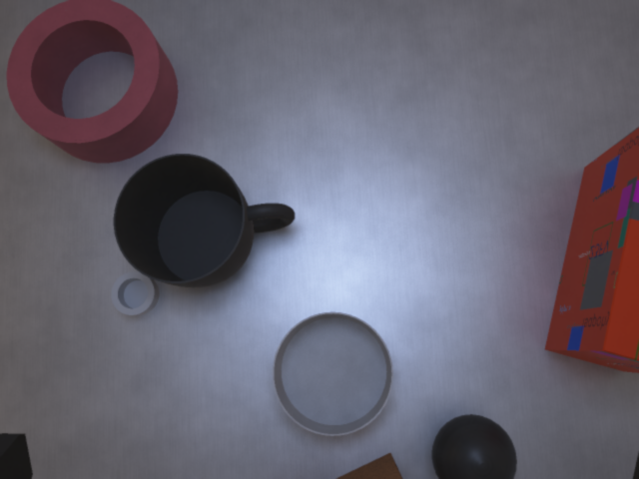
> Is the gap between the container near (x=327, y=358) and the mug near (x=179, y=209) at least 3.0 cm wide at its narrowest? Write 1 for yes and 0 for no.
1
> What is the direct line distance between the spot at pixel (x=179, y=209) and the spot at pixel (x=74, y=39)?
15.3 cm
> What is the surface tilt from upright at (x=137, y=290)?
90 degrees
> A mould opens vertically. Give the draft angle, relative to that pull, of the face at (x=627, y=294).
90 degrees
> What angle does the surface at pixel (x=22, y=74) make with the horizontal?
0 degrees
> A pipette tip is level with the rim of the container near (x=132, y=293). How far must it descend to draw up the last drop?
1.1 cm
